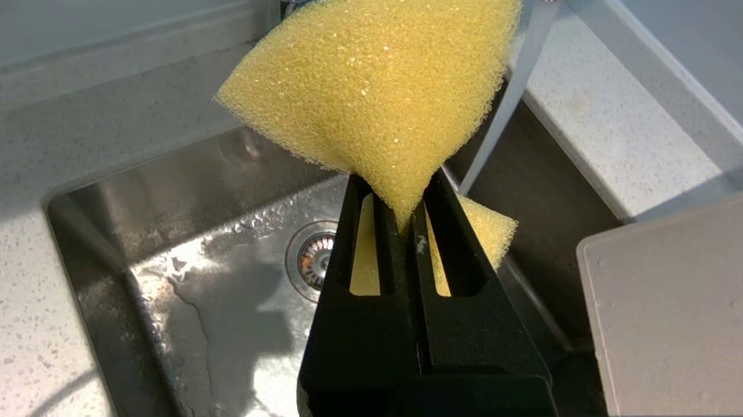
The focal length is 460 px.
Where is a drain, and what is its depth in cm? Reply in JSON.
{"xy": [310, 247], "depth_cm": 57.5}
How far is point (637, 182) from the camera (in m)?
0.46
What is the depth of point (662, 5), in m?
0.49
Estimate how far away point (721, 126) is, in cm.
46.6
